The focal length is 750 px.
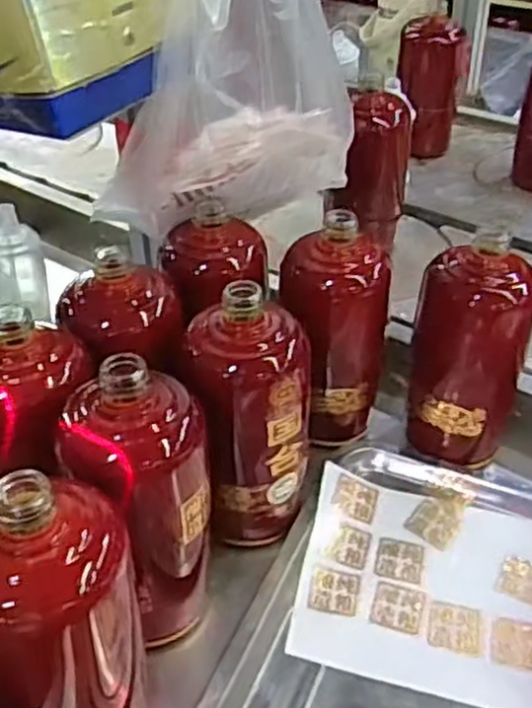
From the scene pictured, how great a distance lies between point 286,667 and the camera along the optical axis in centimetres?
46.4

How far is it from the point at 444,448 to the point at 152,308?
0.859ft

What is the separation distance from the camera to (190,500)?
1.375 feet

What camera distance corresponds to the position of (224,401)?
0.467m

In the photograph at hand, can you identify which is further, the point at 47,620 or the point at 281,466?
the point at 281,466

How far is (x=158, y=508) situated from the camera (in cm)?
43.0

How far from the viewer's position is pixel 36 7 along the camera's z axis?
0.400 meters

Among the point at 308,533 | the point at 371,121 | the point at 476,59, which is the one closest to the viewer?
the point at 308,533

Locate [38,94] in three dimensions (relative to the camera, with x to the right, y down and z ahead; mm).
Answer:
(-134, -153, 432)

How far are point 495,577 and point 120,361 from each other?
0.310 m

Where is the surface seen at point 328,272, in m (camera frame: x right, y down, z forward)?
(0.046, -0.061, 0.546)

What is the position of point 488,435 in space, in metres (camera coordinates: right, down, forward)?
(0.175, 0.063, 0.590)

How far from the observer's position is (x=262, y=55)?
1.613ft

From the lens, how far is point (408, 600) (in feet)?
1.657

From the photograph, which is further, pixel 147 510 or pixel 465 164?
pixel 465 164

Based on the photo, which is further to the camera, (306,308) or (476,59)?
(476,59)

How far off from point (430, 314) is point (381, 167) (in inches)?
9.08

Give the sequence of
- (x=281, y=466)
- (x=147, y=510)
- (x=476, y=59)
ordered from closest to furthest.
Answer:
(x=147, y=510), (x=281, y=466), (x=476, y=59)

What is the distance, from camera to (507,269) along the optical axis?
0.533 meters

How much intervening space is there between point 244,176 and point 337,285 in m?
0.105

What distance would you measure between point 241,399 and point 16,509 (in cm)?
17.5

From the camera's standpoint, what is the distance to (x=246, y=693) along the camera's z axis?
1.465 ft

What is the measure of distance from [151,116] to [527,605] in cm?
42.0
